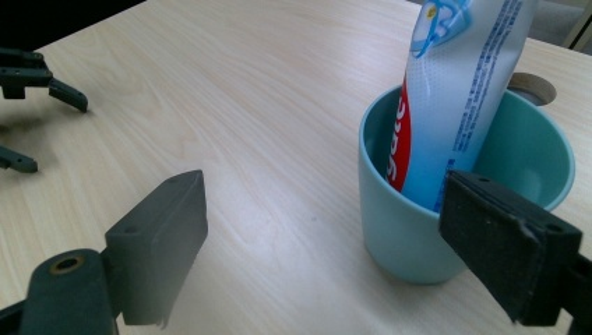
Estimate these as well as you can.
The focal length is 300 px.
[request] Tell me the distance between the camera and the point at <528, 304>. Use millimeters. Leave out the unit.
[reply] 64
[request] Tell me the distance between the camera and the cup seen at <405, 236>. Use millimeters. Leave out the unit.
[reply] 141
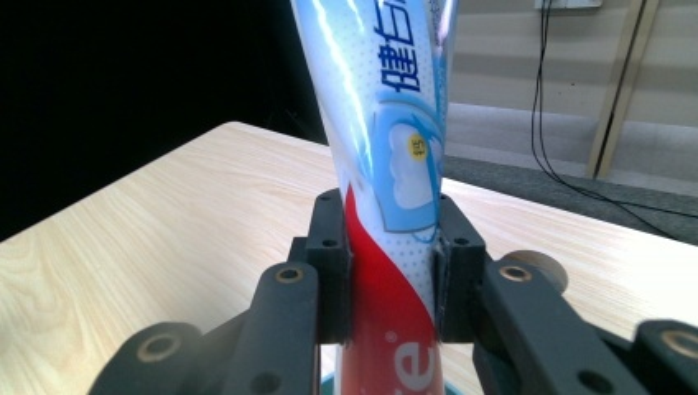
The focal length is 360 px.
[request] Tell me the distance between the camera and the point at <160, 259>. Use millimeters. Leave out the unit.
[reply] 373
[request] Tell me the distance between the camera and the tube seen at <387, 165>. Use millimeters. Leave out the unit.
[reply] 80
